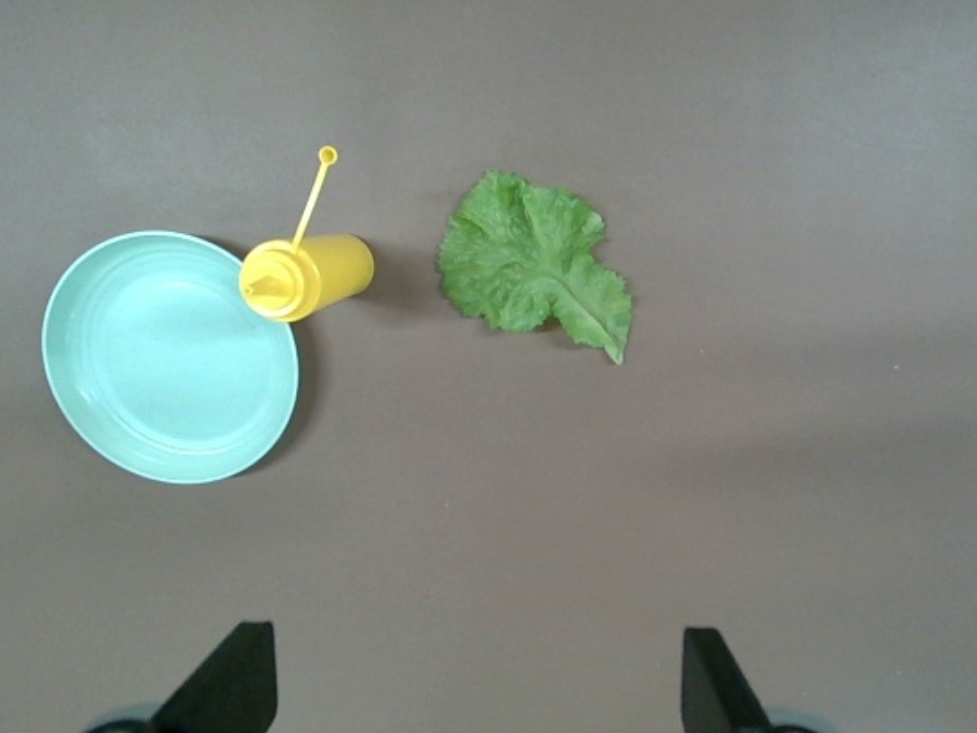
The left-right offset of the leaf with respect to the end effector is 0.6 cm to the right.
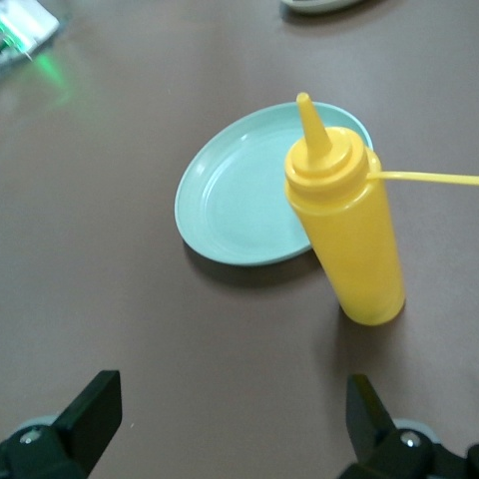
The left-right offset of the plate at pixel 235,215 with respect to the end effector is 1.4 cm to the left.
